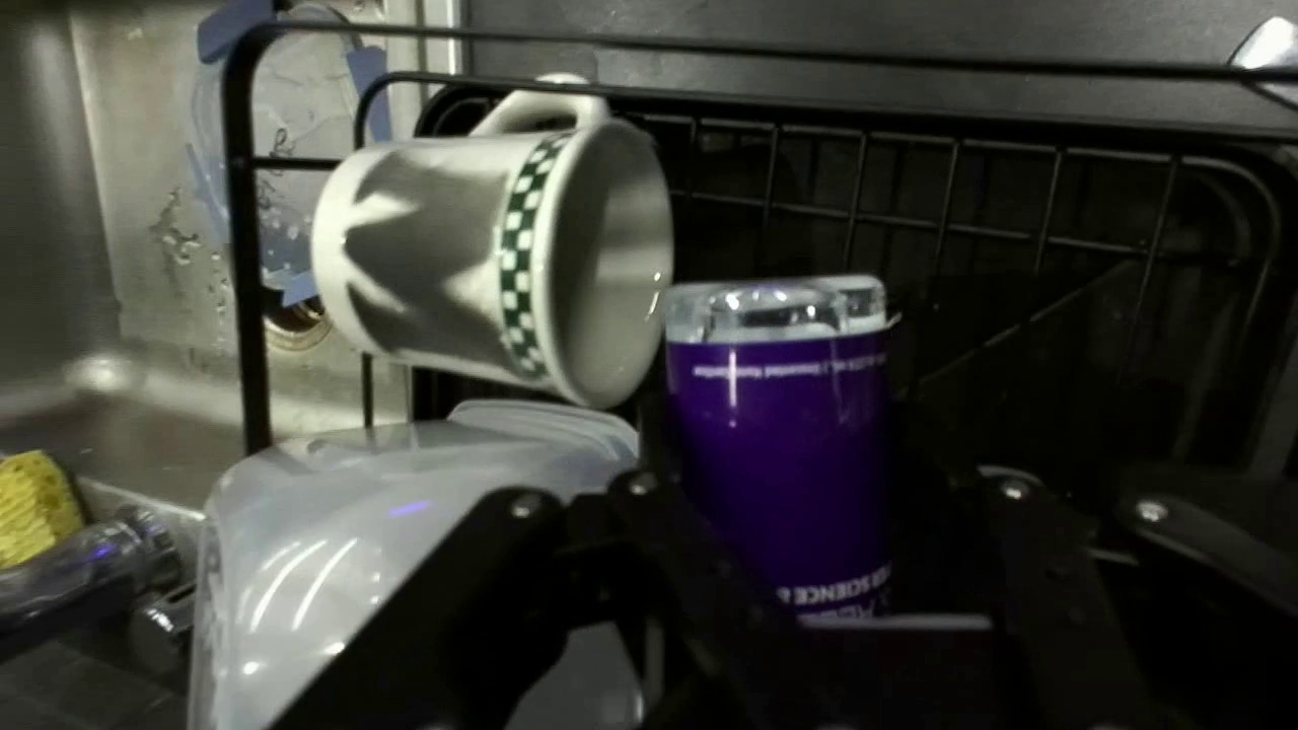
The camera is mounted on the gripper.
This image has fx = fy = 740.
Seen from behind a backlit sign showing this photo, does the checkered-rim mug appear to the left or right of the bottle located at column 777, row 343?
right
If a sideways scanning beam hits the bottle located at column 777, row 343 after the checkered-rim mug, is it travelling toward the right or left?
right
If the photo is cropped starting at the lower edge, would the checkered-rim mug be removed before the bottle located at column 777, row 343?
no
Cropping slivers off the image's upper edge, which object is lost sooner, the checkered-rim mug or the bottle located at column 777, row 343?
the checkered-rim mug
